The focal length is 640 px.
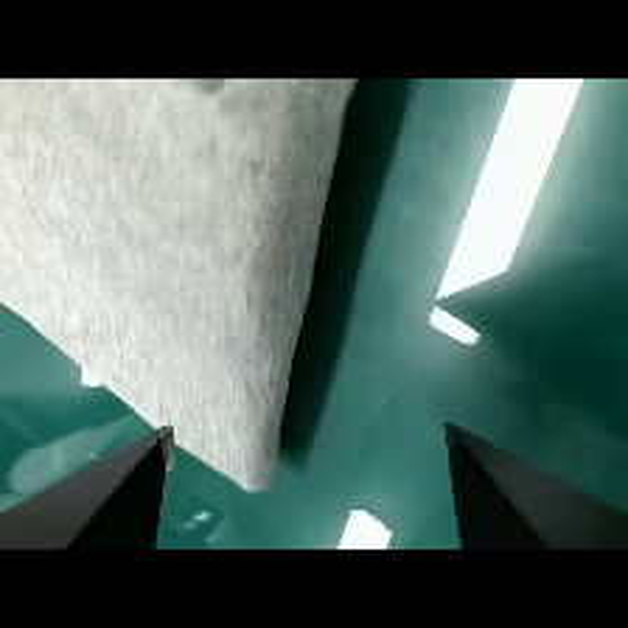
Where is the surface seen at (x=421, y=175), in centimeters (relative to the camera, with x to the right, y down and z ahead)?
(4.5, -5.2, 19.2)

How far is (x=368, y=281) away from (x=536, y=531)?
4.36 inches

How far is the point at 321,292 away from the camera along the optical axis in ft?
0.74

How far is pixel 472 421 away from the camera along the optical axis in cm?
20.5

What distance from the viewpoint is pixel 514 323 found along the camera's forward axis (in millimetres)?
188

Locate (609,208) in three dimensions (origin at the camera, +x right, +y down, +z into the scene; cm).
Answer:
(8.6, -3.6, 16.5)

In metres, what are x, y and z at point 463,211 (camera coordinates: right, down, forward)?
(0.056, -0.040, 0.188)

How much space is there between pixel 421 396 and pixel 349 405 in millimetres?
30

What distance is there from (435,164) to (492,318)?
1.91 inches

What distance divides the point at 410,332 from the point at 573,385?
0.05m

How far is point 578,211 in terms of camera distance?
6.68 inches

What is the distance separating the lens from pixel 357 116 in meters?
0.20

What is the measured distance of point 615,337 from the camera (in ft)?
0.57

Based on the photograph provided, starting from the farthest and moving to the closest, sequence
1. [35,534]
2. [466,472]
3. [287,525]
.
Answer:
[287,525] > [466,472] > [35,534]

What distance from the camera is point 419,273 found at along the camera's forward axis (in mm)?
201

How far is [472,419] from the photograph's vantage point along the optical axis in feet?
0.67

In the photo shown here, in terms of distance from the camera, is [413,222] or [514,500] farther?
[413,222]

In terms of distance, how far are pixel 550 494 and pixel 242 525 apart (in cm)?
18.3

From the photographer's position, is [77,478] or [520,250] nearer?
[77,478]

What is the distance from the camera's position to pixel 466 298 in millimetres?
194

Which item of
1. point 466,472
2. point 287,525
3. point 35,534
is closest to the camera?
point 35,534

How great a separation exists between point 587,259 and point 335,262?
0.08 meters

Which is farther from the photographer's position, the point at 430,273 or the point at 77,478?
the point at 430,273
